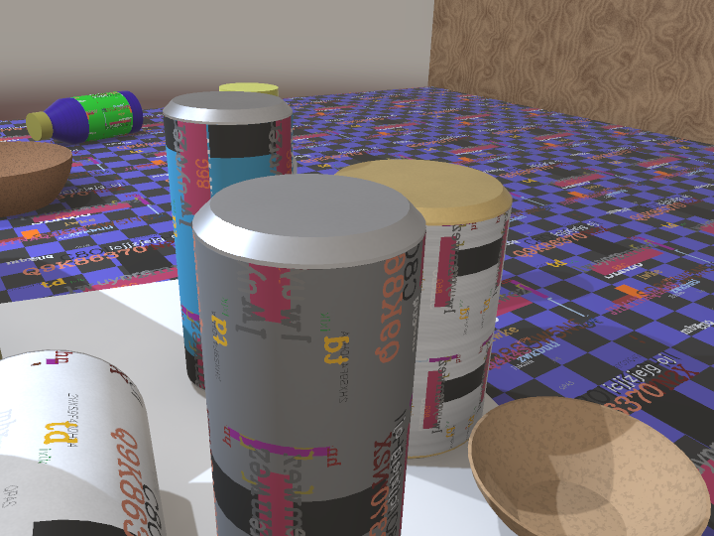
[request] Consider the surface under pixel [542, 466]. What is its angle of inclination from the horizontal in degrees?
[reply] 43
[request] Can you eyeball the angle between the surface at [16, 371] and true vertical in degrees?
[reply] 83
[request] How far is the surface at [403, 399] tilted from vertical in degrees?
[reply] 0
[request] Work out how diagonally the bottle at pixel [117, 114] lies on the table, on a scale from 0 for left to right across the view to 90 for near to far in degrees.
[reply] 55
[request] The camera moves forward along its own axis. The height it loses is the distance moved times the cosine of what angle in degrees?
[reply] 66
